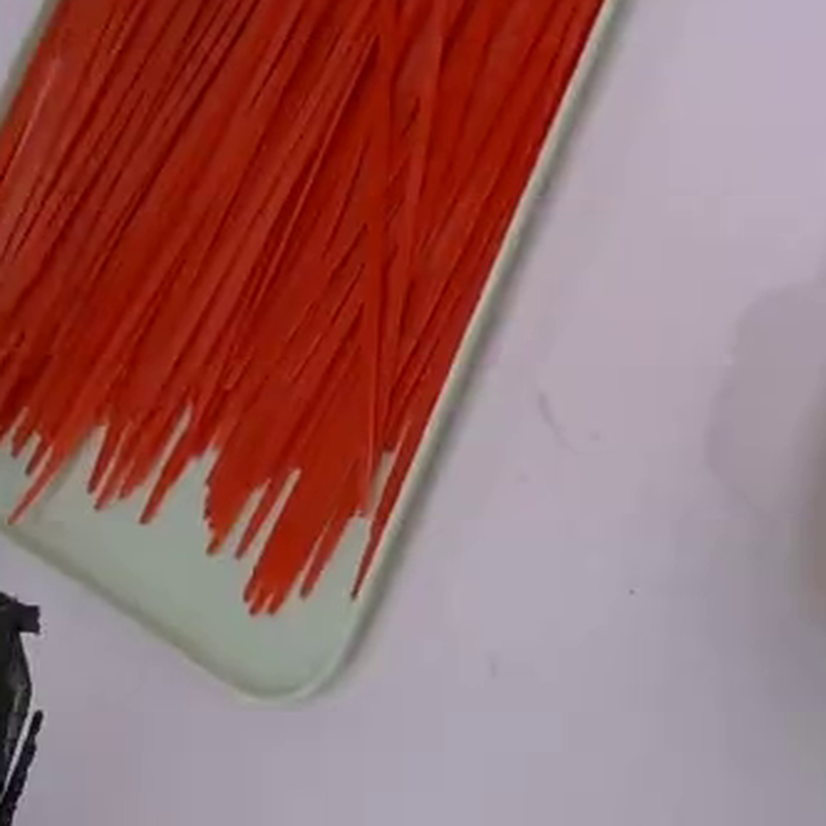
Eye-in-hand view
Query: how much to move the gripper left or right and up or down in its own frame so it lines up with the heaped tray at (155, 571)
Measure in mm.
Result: 126 millimeters left; 182 millimeters down
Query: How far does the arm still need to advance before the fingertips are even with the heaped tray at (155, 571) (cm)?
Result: about 21.0 centimeters
